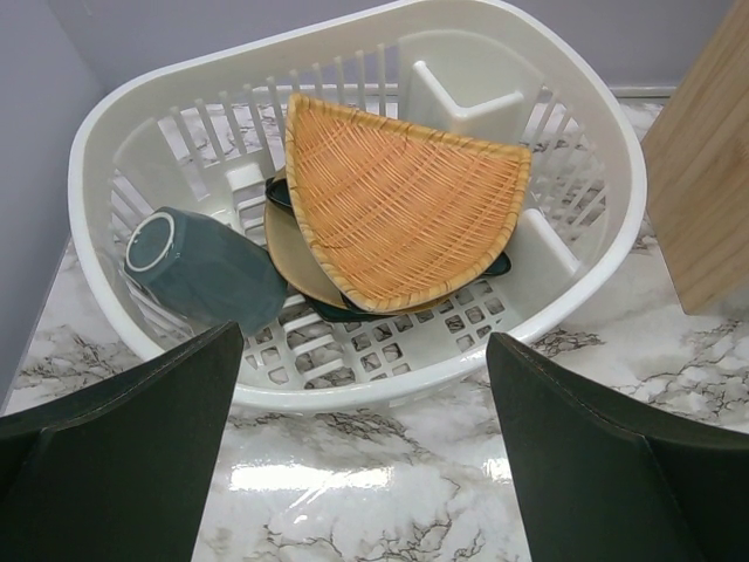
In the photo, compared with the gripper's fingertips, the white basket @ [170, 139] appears higher.
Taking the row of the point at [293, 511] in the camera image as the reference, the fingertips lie above it.
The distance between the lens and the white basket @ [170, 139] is 42.4cm.
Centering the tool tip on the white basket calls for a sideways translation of 18.7cm to the left.
